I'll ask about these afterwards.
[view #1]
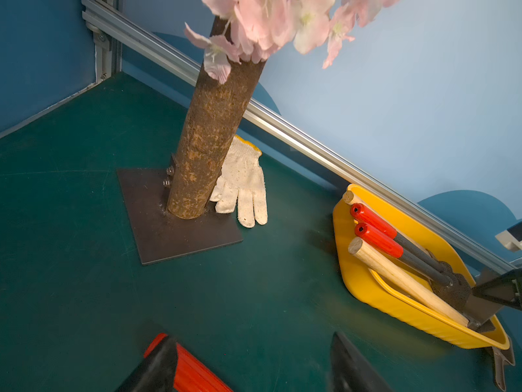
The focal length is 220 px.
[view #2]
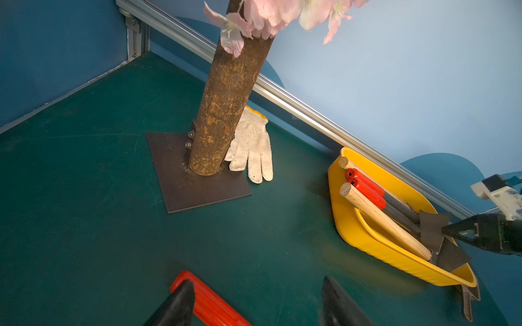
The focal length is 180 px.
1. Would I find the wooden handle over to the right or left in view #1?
right
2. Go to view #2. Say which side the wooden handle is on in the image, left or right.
right
